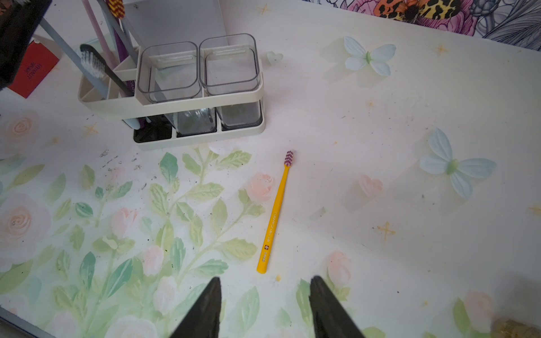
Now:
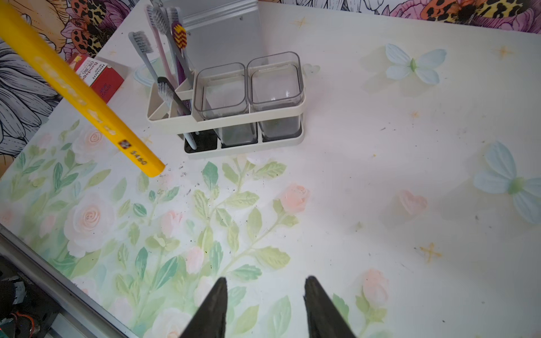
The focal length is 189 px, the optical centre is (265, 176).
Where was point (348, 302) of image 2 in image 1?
hidden
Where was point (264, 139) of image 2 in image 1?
[223, 128]
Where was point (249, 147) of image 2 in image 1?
[209, 136]
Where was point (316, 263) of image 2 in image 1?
[283, 251]
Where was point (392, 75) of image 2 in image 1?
[350, 66]
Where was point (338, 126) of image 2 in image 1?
[301, 114]
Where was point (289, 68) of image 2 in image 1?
[246, 52]
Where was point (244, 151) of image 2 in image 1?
[206, 140]
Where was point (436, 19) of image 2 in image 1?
[387, 16]
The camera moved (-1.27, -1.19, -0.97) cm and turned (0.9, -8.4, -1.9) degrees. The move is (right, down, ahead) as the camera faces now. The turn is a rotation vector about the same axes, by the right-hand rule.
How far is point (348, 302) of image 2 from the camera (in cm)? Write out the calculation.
In image 1: hidden, so can't triangulate
Estimated depth ~ 26.3 cm
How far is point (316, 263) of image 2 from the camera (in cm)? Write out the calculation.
In image 1: (283, 251)
Lens distortion: small, but non-square pixels can throw off triangulation
Estimated depth ~ 28.3 cm
